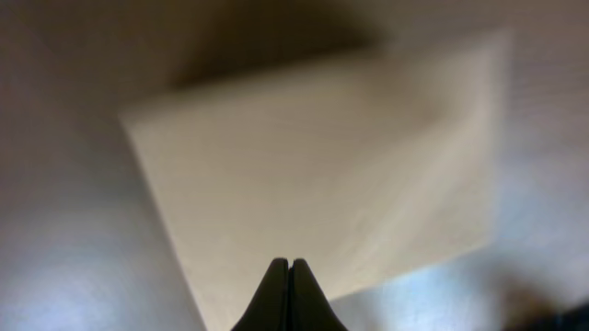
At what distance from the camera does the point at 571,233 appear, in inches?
Approximately 14.5 in.
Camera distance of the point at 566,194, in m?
Roughly 0.346 m from the viewpoint.
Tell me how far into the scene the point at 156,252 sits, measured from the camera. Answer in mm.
It's roughly 258 mm from the lens.
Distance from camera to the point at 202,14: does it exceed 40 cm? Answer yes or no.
No
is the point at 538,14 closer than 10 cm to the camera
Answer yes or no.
No
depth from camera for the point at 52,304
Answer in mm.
251 mm from the camera.
